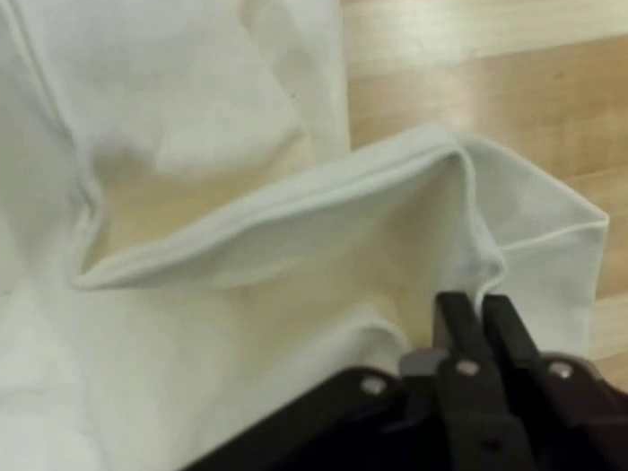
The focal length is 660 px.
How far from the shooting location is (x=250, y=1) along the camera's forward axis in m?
0.229

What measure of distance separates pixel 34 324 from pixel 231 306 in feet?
0.228

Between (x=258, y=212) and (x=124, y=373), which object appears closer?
(x=258, y=212)

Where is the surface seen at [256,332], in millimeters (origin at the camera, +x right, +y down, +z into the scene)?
(-20, 33, 225)

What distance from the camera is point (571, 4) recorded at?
25.6cm

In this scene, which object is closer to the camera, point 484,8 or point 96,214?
point 96,214

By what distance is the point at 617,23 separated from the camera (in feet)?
0.854

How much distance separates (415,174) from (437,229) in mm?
17

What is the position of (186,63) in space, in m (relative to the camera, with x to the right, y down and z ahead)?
(-0.041, -0.055, 0.219)

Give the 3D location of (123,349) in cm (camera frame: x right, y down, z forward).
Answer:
(-6.7, 4.0, 23.6)

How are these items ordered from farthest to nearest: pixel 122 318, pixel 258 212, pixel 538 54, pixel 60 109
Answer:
pixel 538 54, pixel 122 318, pixel 60 109, pixel 258 212

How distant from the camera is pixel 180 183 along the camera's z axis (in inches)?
8.83

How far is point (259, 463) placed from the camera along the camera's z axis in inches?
3.79

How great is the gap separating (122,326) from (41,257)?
35 mm

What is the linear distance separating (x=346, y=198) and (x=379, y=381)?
0.073 m

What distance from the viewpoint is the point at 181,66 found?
21.9cm

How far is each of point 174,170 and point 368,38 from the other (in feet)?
0.281

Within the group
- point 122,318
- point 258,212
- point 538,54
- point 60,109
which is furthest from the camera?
point 538,54

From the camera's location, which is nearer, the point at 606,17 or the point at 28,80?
the point at 28,80

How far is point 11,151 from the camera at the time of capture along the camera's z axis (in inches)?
8.83

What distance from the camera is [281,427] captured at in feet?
0.344

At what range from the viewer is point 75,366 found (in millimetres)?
237

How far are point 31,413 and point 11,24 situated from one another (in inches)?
5.08
